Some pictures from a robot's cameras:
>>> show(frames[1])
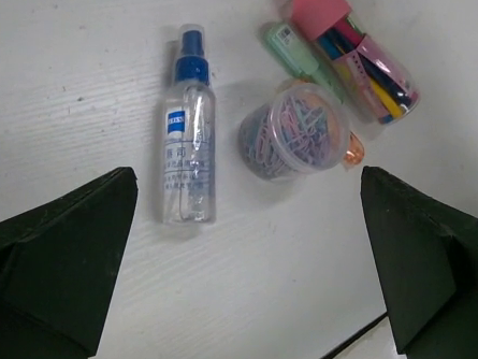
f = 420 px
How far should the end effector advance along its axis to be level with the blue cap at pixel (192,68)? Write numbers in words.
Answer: twelve centimetres
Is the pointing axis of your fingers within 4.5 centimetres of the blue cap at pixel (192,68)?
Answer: no
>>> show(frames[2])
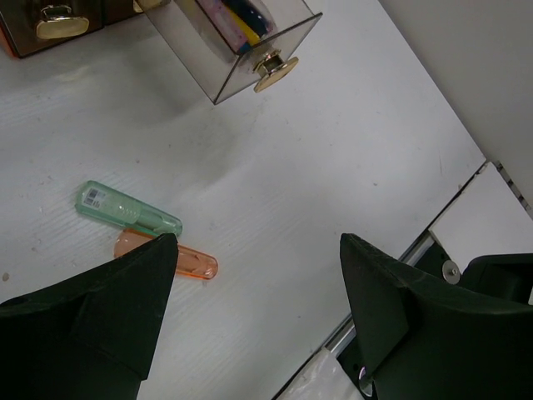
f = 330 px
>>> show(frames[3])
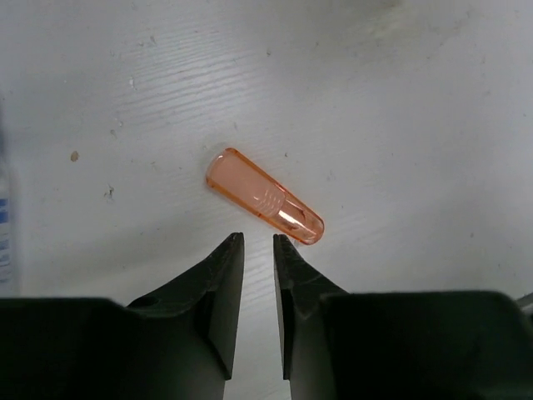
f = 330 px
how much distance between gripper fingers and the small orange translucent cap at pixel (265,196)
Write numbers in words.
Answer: five centimetres
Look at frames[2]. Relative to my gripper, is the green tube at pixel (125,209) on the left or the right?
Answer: left
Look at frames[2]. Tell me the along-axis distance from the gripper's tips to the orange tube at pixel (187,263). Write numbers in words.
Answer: five centimetres
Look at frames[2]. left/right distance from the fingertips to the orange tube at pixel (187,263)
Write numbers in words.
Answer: left by six centimetres
